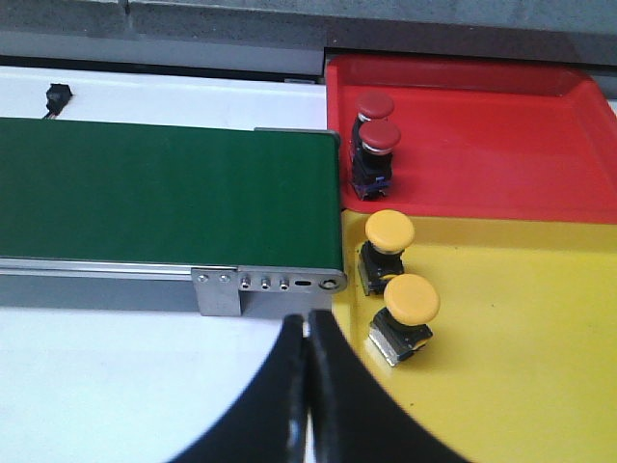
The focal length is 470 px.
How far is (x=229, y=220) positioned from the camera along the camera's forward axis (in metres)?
0.367

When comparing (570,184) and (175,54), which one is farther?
(175,54)

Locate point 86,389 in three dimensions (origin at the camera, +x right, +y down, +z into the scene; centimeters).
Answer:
(-16.1, 12.4, 35.1)

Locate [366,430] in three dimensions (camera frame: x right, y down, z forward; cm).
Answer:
(0.9, 2.9, 6.7)

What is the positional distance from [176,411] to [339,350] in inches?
11.52

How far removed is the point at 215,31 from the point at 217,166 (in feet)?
0.721

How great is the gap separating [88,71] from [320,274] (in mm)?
436

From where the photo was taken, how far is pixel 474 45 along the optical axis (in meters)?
0.541

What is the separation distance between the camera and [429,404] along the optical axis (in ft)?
1.148

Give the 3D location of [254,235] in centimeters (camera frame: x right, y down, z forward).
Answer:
(-3.8, 1.2, 35.8)

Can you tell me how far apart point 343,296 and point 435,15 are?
34.3 centimetres

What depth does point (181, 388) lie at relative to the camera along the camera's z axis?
35.5cm

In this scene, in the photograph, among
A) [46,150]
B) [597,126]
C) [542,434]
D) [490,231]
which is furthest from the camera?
[597,126]

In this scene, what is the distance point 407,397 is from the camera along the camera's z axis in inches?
13.86

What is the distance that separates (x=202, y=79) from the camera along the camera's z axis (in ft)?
1.946

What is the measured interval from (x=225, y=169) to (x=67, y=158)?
0.427 feet

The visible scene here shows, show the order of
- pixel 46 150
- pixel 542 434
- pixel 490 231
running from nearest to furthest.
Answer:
1. pixel 542 434
2. pixel 46 150
3. pixel 490 231

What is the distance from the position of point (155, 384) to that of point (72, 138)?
22.0 centimetres

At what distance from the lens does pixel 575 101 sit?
57.6 centimetres

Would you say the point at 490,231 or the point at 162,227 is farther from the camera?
the point at 490,231

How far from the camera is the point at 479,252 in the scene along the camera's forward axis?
438mm

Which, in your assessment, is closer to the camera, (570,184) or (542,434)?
(542,434)

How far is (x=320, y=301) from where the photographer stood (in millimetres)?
405
